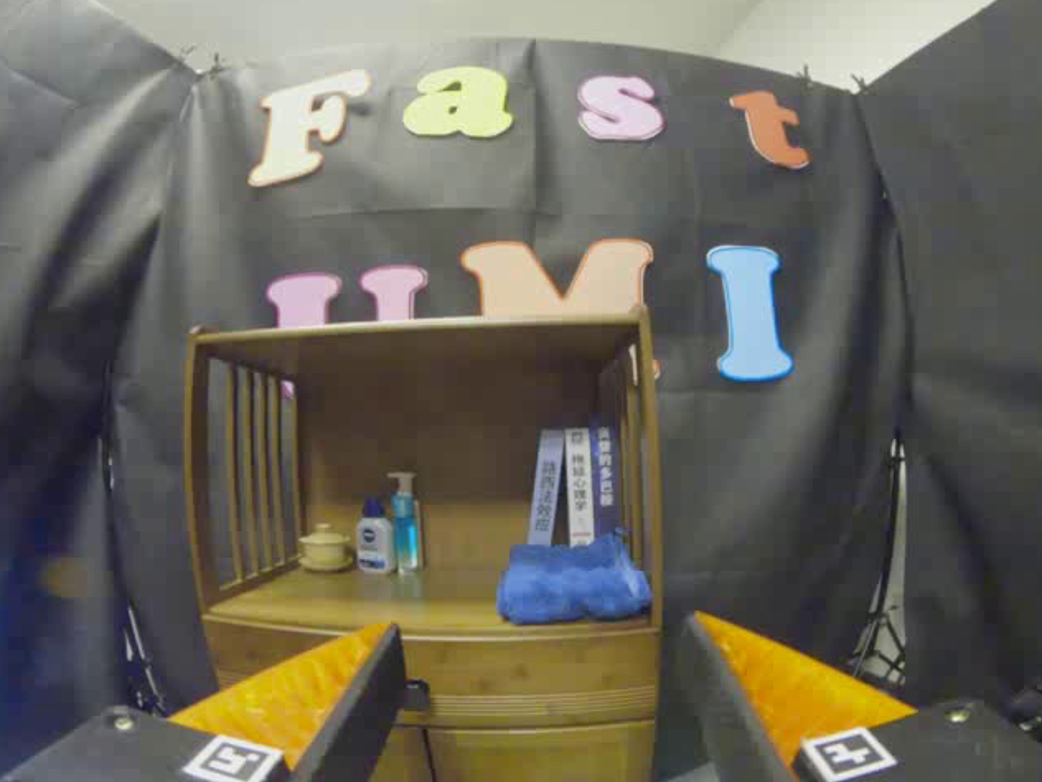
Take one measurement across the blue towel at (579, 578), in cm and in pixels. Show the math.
True span ~ 16.3 cm
Endpoints: (500, 584), (643, 574)
Span in pixels = sqrt((643 - 500)**2 + (584 - 574)**2) = 143 px
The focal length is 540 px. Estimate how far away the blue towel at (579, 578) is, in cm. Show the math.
Distance from the camera = focal length * true span / span in pixels = 540 * 16.3 / 143 = 61.6 cm
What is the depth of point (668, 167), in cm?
101.8
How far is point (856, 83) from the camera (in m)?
1.040
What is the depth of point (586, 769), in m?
0.543
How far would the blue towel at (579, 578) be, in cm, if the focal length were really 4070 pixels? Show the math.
Distance from the camera = focal length * true span / span in pixels = 4070 * 16.3 / 143 = 463.9 cm
